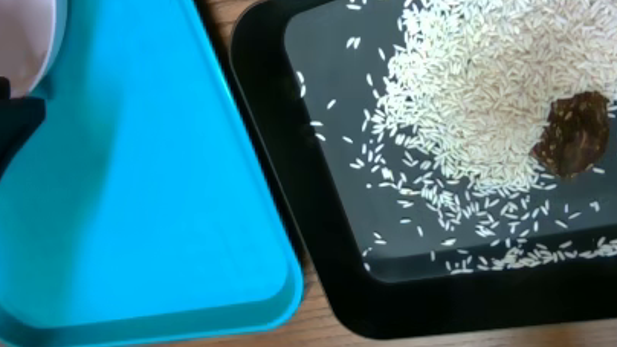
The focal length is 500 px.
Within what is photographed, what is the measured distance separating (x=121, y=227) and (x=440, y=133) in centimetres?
22.7

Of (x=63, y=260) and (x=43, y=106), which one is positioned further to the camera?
(x=63, y=260)

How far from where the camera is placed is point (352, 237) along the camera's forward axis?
0.29m

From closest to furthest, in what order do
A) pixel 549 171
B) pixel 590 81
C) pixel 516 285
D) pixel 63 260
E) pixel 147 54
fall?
pixel 590 81 < pixel 549 171 < pixel 516 285 < pixel 147 54 < pixel 63 260

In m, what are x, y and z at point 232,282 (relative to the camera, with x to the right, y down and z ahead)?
(-0.050, 0.074, 0.342)

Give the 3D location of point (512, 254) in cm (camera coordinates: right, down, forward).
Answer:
(11.5, 4.6, 26.7)

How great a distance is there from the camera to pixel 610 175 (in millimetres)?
232

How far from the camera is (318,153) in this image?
0.916 feet

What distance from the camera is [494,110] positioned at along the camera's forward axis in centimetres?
23.4

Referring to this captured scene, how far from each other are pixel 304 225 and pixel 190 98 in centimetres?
9.9

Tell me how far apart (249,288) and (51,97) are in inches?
6.77

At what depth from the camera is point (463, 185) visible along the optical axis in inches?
10.22

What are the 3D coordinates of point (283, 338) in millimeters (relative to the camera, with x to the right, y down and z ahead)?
(-17, 118, 351)

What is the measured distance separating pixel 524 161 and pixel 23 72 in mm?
289

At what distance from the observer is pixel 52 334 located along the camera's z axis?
16.52 inches

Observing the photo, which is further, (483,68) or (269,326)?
(269,326)

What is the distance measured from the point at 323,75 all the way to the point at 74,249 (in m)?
0.24

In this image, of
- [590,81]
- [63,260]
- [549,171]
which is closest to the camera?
[590,81]

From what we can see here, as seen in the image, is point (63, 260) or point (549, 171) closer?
point (549, 171)

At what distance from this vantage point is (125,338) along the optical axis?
1.252ft

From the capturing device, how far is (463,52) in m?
0.23

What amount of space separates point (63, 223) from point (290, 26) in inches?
8.95

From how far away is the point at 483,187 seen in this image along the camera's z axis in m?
0.26
